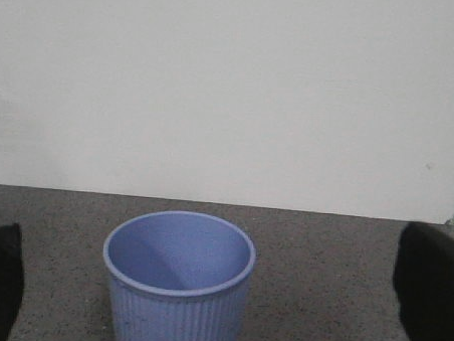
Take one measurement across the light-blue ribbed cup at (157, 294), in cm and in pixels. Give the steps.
True span ~ 7.1 cm
Edges: (109, 294), (246, 294)
Span in the image = 246 - 109 = 137 px
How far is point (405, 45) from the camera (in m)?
0.496
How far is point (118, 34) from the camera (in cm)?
52.3
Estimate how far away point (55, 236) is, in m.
0.475
